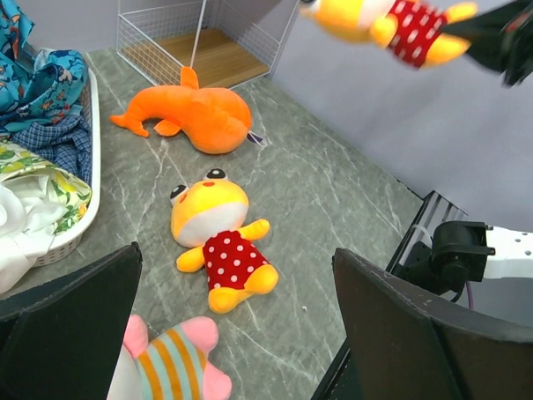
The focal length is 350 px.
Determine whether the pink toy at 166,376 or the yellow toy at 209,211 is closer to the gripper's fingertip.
the pink toy

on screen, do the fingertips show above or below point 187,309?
above

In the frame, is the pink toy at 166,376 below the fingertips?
yes

